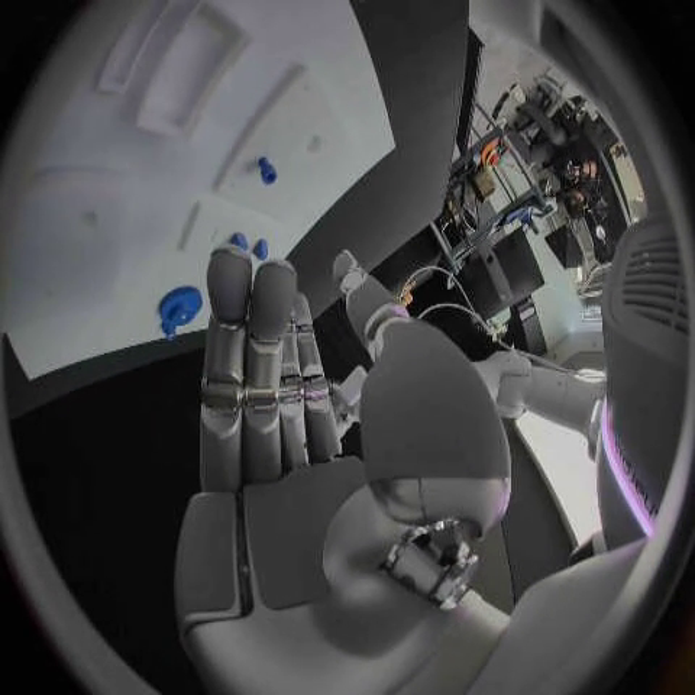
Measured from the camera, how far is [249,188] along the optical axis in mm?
150

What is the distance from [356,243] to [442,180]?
0.773 ft

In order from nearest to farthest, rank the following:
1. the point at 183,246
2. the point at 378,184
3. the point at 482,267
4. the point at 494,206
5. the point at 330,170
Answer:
the point at 183,246, the point at 330,170, the point at 378,184, the point at 482,267, the point at 494,206

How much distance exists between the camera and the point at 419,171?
11.02 inches

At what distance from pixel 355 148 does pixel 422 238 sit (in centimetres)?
127.0

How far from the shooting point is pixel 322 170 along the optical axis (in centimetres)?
18.2

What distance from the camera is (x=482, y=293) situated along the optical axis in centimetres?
101.2

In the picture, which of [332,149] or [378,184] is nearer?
[332,149]

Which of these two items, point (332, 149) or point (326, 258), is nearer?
point (332, 149)

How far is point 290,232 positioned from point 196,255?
130 mm

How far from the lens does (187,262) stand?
17.0 cm

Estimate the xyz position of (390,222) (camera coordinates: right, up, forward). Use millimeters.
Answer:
(116, 237, 418)

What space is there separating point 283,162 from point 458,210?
53.08 inches

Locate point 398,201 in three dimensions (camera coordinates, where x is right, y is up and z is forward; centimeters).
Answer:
(11.9, 24.0, 35.1)

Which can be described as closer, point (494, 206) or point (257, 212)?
point (257, 212)

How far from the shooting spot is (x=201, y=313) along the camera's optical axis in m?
0.266

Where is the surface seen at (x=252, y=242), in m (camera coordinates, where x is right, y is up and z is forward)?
(-0.112, 0.106, 0.218)

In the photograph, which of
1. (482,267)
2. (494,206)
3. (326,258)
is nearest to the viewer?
(326,258)

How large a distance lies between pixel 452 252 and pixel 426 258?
0.249 meters

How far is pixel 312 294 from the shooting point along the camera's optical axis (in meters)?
0.558

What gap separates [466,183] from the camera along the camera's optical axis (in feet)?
2.972

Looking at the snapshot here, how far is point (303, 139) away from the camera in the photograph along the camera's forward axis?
0.135m

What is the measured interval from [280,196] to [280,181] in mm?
19
